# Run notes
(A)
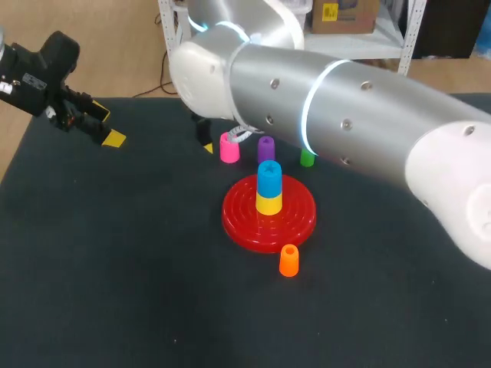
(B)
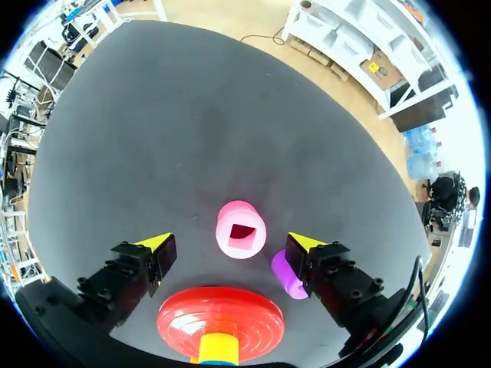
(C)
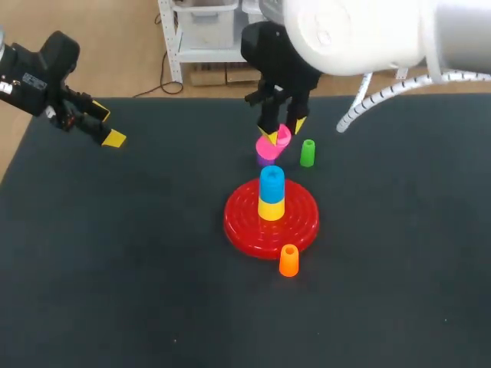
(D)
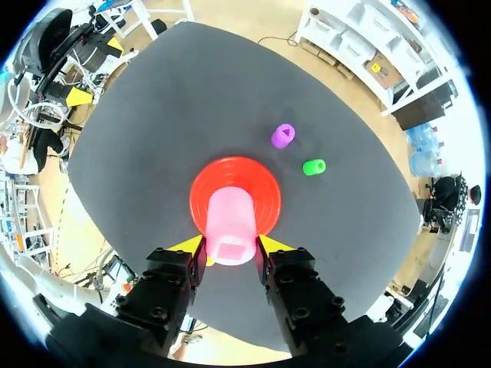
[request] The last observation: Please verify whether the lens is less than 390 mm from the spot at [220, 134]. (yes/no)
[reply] Yes
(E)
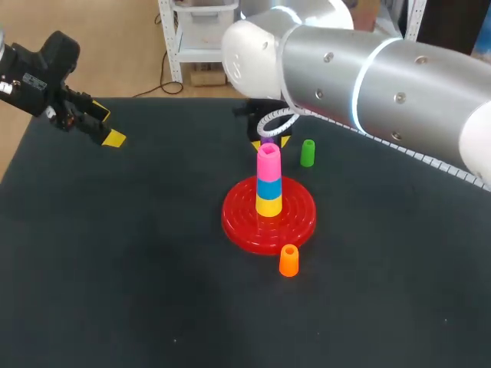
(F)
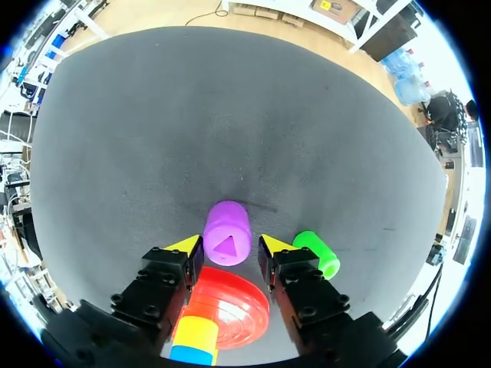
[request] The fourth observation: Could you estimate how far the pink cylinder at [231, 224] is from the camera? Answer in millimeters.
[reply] 99 mm
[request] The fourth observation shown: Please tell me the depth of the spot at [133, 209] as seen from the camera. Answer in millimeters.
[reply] 316 mm
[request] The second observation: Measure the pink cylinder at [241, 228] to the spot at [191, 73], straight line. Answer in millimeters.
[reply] 178 mm
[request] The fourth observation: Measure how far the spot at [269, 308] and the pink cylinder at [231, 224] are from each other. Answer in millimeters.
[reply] 358 mm
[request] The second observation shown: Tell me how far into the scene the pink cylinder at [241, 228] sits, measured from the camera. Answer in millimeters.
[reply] 107 mm
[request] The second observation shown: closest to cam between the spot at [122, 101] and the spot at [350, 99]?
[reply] The spot at [122, 101]
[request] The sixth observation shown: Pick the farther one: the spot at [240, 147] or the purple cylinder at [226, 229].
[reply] The spot at [240, 147]
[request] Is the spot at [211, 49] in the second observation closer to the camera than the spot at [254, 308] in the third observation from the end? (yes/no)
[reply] Yes
